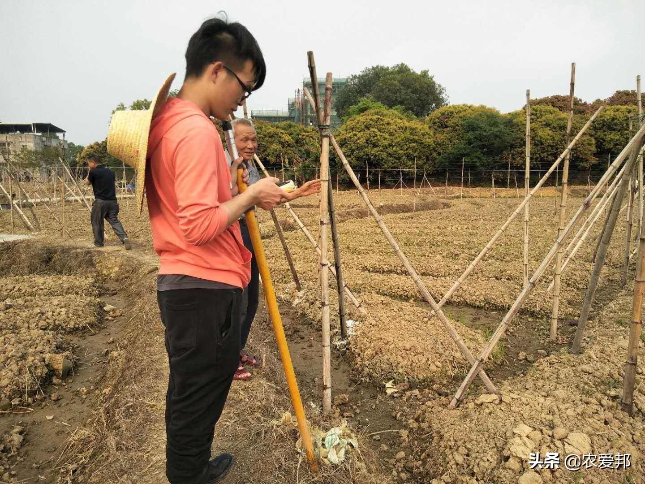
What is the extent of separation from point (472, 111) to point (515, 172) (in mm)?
4428

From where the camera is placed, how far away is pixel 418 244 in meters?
8.08

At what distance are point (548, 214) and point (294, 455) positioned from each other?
12.0m

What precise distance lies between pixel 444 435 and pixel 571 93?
3.35m

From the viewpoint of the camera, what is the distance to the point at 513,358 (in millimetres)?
3838

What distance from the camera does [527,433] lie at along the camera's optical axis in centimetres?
240

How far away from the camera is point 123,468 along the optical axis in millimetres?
2234

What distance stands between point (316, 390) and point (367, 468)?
1126 mm

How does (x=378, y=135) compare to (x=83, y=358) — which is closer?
(x=83, y=358)

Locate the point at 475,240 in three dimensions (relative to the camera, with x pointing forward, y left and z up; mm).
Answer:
(8086, -3235, 24)

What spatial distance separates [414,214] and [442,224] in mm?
2485

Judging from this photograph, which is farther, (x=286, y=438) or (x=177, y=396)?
(x=286, y=438)

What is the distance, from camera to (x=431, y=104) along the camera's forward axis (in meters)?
34.1

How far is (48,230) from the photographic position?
416 inches

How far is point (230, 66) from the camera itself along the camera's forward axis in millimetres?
1304

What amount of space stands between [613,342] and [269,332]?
3378 mm

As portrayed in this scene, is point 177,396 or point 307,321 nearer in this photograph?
point 177,396

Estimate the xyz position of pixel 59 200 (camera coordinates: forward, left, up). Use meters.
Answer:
(17.05, 11.70, 1.86)

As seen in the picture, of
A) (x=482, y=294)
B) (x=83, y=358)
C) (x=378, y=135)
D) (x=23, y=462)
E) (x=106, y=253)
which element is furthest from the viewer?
(x=378, y=135)

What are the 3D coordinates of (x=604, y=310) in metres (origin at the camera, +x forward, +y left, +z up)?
(4.40, -3.24, -0.78)

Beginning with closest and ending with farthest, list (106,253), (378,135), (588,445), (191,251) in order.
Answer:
(191,251) < (588,445) < (106,253) < (378,135)

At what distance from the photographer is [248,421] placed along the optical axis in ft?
8.23

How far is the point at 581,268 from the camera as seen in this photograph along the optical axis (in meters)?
5.89
